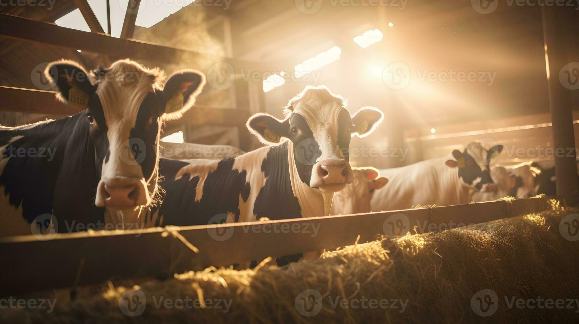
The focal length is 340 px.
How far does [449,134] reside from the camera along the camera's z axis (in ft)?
44.1

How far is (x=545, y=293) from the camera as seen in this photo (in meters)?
2.05

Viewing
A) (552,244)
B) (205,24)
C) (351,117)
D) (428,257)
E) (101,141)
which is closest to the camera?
(428,257)

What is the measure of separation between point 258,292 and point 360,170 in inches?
143

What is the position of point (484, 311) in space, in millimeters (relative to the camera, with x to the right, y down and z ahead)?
(906, 698, 1591)

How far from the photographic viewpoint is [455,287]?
5.04 feet

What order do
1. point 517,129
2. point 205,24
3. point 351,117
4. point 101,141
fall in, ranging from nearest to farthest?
point 101,141 < point 351,117 < point 205,24 < point 517,129

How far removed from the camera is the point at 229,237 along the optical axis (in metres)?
1.06

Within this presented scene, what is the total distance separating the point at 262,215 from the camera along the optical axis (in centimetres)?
262

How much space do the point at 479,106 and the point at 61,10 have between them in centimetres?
947

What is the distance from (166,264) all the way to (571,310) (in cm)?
246

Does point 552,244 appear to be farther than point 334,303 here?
Yes

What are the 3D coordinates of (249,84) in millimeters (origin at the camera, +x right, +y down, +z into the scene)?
(-709, -1379, 6109)

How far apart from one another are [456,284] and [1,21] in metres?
4.45

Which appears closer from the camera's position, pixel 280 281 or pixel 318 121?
pixel 280 281

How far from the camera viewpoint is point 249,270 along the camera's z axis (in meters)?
1.04

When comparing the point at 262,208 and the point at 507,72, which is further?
the point at 507,72

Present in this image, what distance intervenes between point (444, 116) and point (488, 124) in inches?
132

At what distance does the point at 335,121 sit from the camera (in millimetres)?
2740

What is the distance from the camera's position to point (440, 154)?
16.4 metres

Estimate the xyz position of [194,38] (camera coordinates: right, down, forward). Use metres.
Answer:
(-2.31, -3.00, 8.31)

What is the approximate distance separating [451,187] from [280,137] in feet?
13.3

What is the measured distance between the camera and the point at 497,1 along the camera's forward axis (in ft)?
23.1
